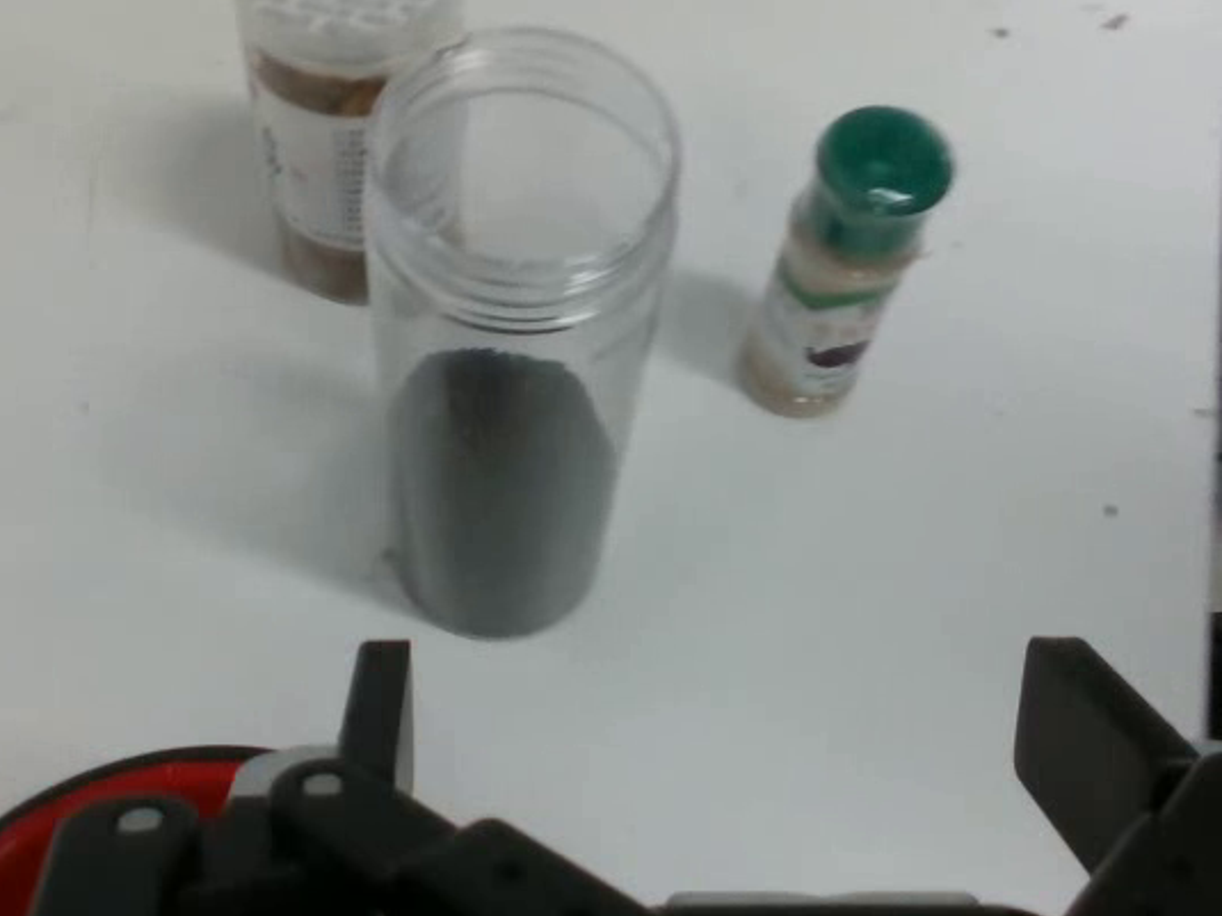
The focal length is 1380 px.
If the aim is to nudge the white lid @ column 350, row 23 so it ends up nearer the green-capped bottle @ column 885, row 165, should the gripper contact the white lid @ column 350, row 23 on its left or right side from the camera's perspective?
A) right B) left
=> B) left
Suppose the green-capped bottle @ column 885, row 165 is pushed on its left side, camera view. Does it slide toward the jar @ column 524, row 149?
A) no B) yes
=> A) no
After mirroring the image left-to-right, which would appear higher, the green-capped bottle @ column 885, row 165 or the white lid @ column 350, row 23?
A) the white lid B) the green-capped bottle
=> A) the white lid
